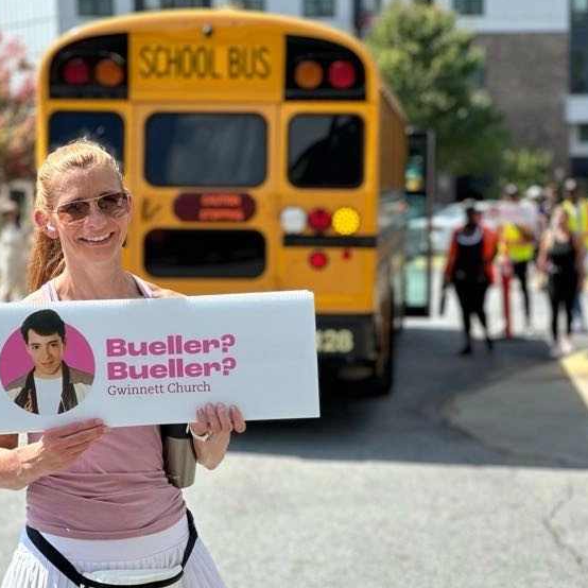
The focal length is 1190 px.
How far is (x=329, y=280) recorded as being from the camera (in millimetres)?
7791

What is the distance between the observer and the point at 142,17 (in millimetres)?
7591

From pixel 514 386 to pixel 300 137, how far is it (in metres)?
3.38

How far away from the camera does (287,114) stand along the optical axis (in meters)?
7.73

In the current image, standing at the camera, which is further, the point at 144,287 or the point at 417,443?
the point at 417,443

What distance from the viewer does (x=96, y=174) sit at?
2520 millimetres

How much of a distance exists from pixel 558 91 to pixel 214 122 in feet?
145

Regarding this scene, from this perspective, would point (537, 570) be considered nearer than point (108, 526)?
No

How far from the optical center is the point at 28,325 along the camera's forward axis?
2367 mm

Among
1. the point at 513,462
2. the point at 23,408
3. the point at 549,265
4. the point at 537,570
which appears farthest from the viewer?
the point at 549,265

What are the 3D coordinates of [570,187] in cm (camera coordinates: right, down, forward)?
(314, -121, 1351)

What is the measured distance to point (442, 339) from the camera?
13615mm

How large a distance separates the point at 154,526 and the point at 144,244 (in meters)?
5.40

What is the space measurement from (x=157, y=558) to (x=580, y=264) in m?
10.00

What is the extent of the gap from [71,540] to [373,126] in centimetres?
558

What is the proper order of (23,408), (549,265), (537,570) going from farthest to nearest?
(549,265), (537,570), (23,408)

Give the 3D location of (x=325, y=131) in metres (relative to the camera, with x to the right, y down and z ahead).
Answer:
(0.20, -1.07, 7.79)

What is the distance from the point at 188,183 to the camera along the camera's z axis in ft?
25.7

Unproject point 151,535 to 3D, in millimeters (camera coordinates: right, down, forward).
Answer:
(-306, 518, 2559)

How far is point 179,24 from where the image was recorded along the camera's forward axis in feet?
24.9

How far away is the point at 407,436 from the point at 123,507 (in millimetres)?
5682

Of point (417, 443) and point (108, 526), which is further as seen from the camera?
point (417, 443)

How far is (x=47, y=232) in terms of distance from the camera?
8.57 feet
